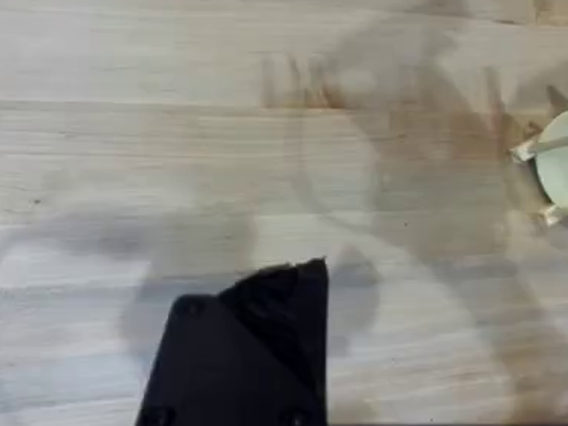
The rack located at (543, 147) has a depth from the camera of 49.8 centimeters.
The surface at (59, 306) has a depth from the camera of 42.8 centimeters.
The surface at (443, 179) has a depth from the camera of 51.0 centimeters.
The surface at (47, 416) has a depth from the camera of 42.1 centimeters.
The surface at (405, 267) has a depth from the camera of 49.6 centimeters.
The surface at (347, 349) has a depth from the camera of 47.9 centimeters.
